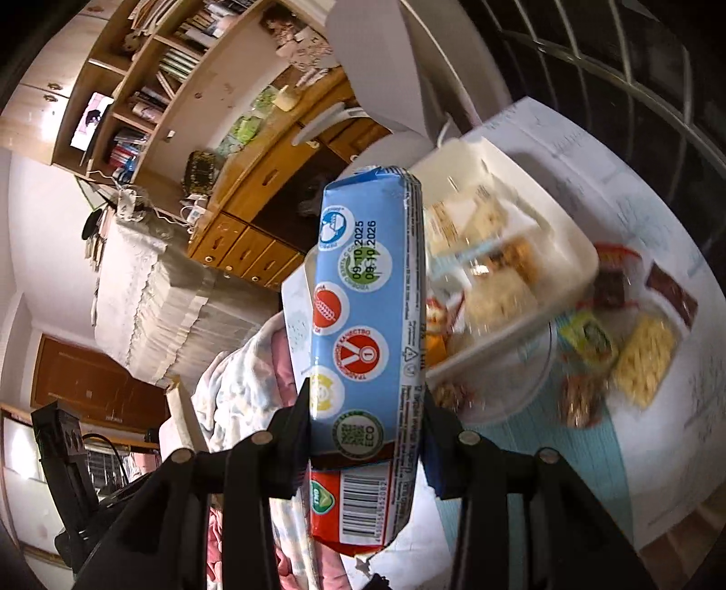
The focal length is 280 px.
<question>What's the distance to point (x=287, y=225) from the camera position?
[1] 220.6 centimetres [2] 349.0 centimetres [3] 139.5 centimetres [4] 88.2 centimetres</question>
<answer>3</answer>
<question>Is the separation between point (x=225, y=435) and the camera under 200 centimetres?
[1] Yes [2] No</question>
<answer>1</answer>
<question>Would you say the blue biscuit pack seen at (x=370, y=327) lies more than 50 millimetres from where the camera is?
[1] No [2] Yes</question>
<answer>2</answer>
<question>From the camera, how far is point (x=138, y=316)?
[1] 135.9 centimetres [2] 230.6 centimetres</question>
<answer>1</answer>
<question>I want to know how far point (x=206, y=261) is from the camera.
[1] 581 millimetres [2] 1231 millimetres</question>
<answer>2</answer>
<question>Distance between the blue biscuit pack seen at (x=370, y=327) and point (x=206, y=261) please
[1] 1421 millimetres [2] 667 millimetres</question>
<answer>1</answer>
